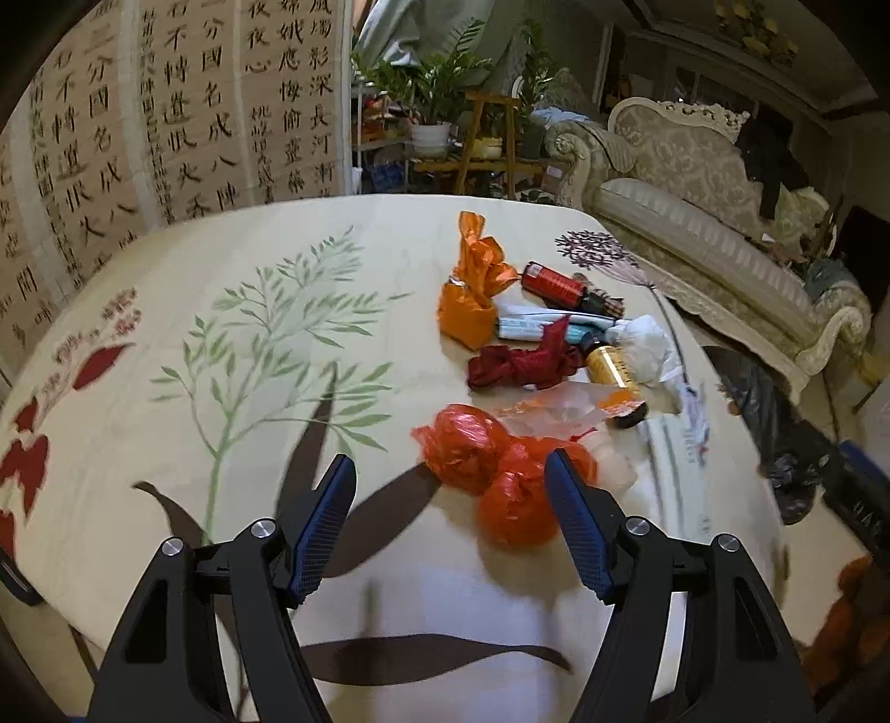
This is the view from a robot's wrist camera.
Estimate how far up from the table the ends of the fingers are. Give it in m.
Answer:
0.034
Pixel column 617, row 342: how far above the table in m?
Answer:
0.021
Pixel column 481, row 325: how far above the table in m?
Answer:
0.020
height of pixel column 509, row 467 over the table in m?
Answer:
0.033
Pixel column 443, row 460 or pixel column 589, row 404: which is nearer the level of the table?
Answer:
pixel column 443, row 460
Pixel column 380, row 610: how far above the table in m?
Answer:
0.000
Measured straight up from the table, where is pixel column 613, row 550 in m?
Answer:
0.079
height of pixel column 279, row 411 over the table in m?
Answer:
0.000
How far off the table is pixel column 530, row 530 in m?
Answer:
0.026
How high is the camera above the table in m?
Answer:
0.154
